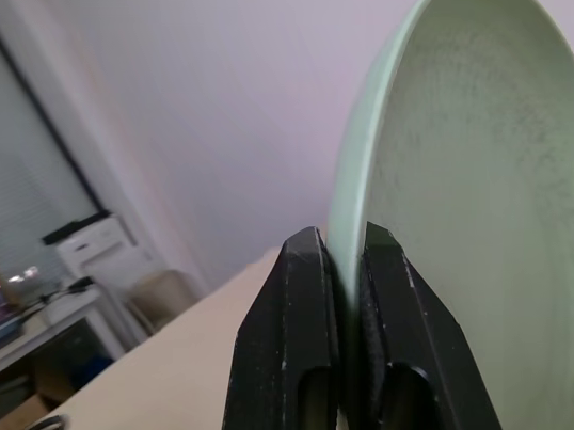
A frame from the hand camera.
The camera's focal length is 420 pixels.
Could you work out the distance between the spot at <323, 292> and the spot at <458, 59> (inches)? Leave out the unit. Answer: 4.1
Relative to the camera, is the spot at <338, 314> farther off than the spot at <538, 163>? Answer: no
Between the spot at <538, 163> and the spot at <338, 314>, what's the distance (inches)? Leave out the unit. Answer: 5.7
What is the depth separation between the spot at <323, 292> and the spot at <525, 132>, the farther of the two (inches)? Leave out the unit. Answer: 4.0
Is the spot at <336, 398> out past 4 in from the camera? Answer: no
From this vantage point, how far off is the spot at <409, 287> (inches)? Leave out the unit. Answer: 2.6
